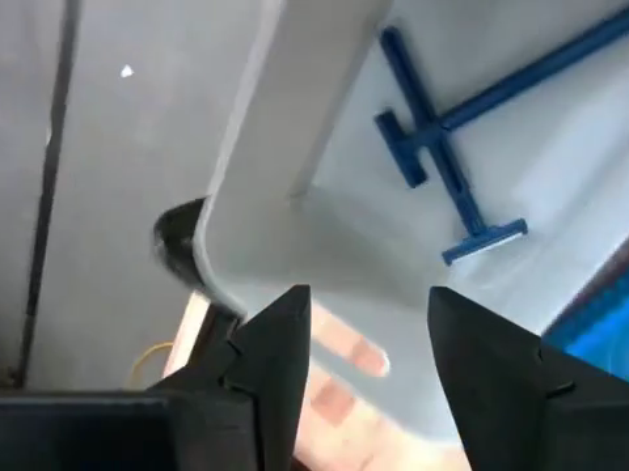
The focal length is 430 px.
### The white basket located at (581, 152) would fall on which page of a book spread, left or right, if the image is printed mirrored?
Left

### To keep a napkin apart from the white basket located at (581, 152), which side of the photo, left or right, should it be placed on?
Left

